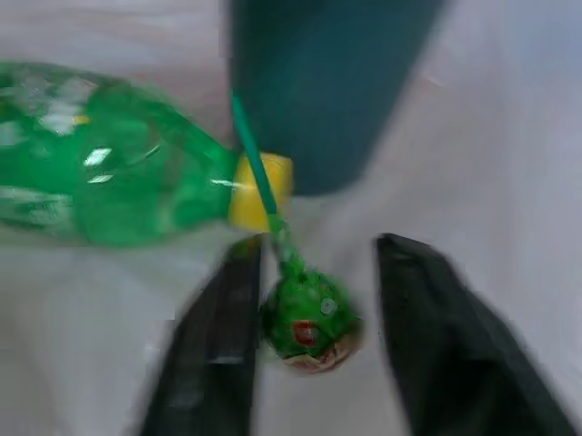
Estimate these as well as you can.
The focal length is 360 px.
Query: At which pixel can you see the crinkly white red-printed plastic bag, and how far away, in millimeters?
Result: not in view
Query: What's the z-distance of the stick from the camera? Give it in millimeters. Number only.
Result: 83
